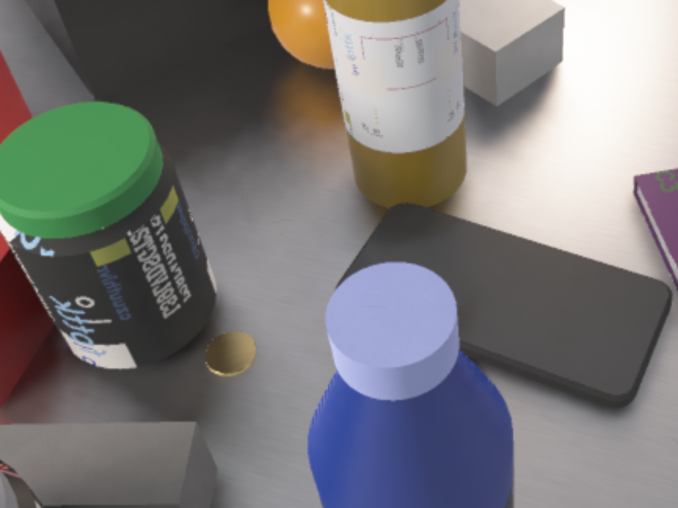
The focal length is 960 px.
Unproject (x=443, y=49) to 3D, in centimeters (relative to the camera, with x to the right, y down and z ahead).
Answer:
(4.6, -9.1, 41.7)

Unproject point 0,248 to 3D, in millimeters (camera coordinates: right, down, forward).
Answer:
(-145, -3, 425)

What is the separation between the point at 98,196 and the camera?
36.8cm

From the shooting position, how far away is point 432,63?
0.418 m

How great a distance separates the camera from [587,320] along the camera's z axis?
0.413 metres

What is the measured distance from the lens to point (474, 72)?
52.4 cm

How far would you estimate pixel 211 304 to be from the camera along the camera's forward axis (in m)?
0.447

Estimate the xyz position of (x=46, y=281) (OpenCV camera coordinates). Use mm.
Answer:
(-117, 11, 395)

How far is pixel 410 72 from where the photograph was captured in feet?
1.369

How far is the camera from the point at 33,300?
0.447 meters

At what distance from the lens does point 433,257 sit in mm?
449

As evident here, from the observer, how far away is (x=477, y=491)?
0.241 m
